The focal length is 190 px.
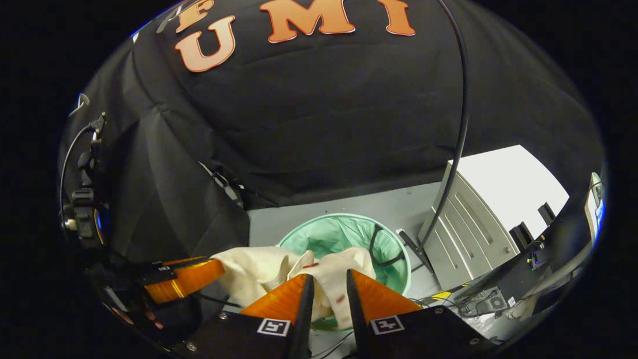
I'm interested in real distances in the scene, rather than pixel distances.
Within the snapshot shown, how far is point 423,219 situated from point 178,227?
1288 mm

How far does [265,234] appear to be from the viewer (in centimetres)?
108.9

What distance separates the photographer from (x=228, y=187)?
1.046 metres

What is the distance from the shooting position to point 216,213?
3.021 ft

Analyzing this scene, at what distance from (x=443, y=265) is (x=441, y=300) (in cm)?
20.9

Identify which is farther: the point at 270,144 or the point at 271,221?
the point at 271,221

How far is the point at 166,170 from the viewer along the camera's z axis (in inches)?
26.36

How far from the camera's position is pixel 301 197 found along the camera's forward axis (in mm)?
1152

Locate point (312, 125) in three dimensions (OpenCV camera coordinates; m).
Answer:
(-0.030, -0.287, 0.835)

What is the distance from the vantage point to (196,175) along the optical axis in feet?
2.782

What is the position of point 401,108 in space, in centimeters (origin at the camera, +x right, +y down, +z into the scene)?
(39.3, -39.4, 77.5)

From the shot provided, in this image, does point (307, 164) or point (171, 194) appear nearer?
point (171, 194)

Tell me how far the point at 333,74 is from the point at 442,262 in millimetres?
1015

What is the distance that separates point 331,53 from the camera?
1.979 ft

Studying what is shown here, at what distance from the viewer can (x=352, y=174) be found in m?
1.034

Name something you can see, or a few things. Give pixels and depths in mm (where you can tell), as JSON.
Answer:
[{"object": "garment", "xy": [255, 270]}, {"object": "white slatted panel", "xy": [462, 230], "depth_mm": 456}, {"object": "hamper", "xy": [347, 235]}]

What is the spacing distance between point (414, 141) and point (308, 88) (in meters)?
0.627

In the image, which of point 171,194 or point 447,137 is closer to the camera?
point 171,194
